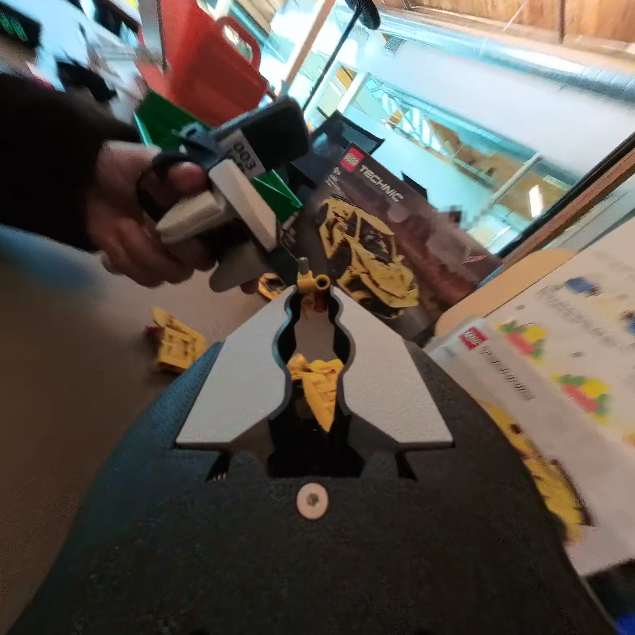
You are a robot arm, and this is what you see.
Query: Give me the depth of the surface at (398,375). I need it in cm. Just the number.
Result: 8.1
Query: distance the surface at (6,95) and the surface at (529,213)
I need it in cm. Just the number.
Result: 475.4
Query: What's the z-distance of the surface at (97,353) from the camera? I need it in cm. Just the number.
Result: 20.8
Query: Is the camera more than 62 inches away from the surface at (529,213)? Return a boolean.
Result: true
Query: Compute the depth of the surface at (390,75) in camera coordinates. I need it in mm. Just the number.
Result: 4593
